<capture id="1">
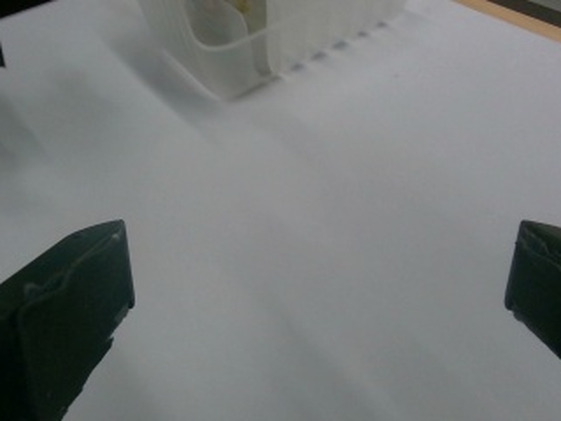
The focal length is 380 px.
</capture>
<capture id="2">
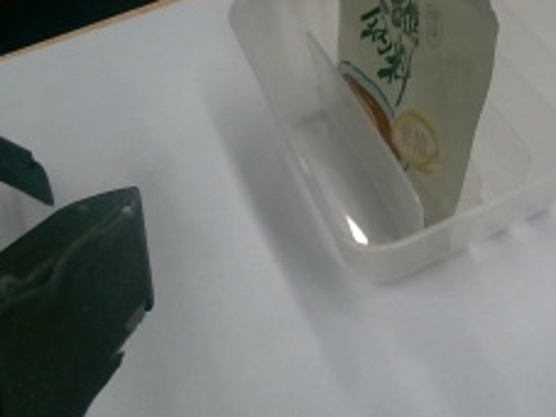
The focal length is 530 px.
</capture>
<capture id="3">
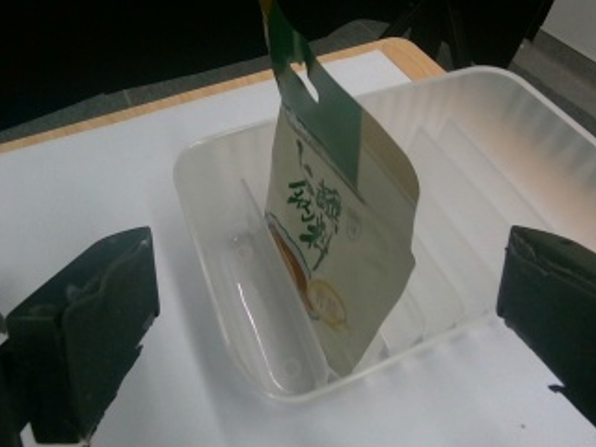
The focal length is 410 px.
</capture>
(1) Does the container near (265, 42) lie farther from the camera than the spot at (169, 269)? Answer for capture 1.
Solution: yes
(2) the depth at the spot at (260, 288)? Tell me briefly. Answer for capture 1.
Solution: 21 cm, roughly.
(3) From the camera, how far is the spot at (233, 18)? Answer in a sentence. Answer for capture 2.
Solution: It's roughly 25 cm from the lens.
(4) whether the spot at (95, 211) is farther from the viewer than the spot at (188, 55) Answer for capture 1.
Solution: no
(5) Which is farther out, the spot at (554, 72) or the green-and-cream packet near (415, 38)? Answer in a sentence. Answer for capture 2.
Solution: The farther one is the spot at (554, 72).
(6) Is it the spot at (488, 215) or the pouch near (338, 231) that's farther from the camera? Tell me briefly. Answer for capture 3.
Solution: The spot at (488, 215), by depth.
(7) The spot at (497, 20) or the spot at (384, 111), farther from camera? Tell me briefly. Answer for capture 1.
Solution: The spot at (497, 20).
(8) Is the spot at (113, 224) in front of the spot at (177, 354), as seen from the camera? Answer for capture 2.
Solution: yes
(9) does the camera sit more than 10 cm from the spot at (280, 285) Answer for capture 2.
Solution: yes
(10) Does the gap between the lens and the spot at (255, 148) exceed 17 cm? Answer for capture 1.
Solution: yes
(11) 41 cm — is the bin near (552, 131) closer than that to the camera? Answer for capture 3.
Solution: yes
